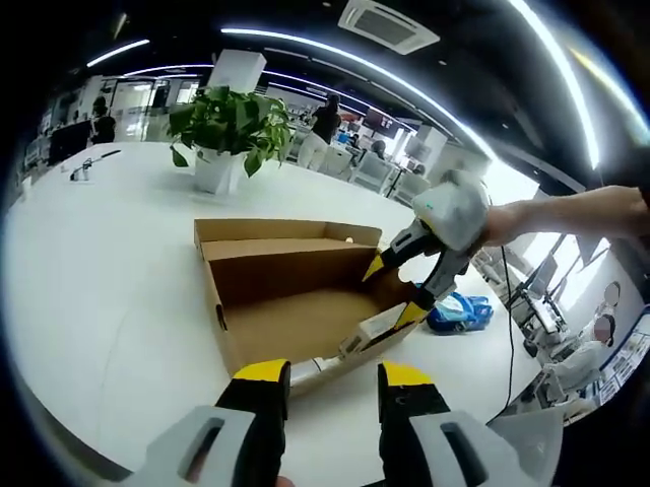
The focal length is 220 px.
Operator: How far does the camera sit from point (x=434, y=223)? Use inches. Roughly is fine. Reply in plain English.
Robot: Point (x=434, y=223) lies at roughly 8 inches from the camera.
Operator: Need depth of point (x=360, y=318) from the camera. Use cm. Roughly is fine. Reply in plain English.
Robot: From where the picture was taken, point (x=360, y=318) is about 35 centimeters away.
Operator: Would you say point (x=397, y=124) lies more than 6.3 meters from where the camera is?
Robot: no
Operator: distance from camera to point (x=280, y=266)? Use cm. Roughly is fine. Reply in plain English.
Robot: From where the picture was taken, point (x=280, y=266) is about 28 centimeters away.
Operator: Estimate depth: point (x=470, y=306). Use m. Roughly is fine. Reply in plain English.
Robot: The estimated depth of point (x=470, y=306) from the camera is 0.46 meters.
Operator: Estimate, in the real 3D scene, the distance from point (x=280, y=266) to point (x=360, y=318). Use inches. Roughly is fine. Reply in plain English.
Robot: The estimated distance from point (x=360, y=318) to point (x=280, y=266) is 6 inches.
